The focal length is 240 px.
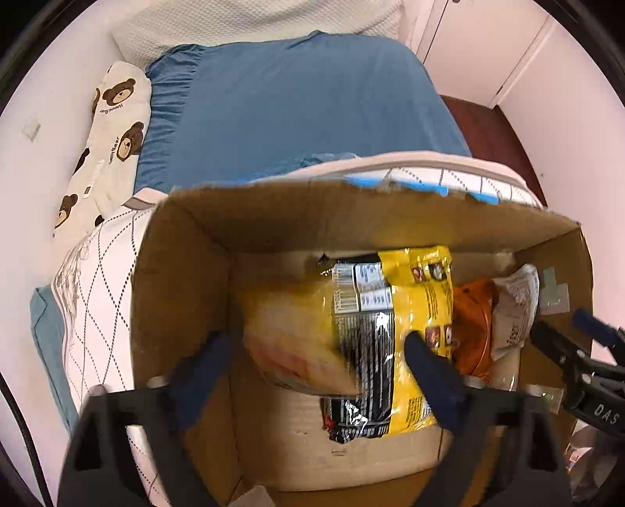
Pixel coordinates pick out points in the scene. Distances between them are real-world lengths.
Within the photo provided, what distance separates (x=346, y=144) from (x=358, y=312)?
1.945 feet

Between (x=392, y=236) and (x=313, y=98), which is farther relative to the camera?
(x=313, y=98)

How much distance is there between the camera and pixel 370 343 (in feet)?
0.48

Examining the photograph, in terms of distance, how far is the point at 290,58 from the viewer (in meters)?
0.70

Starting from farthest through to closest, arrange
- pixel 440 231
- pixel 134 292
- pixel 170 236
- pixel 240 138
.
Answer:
pixel 240 138, pixel 440 231, pixel 170 236, pixel 134 292

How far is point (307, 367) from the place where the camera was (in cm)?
12.2

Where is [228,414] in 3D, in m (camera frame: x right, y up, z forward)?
(-0.069, -0.120, 0.154)

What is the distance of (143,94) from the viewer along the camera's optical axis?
0.60 metres

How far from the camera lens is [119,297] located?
0.18m

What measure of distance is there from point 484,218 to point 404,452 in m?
0.21

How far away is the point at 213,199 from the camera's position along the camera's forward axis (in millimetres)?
94

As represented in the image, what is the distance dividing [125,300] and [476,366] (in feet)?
1.05

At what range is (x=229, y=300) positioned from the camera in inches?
7.10

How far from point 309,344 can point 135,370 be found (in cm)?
9.3

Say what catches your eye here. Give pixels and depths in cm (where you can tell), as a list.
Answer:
- bear-print pillow [113,133]
- yellow-and-black pack [390,331]: 14.9 cm
- blue sheet [297,100]: 65.4 cm
- white quilted mat [97,296]
- orange pack [472,323]: 15.8 cm
- open cardboard box [183,280]: 11.8 cm

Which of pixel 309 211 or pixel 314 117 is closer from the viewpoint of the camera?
pixel 309 211

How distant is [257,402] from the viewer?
0.548 ft

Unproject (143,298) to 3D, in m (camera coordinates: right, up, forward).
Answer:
(-0.077, -0.015, 0.087)
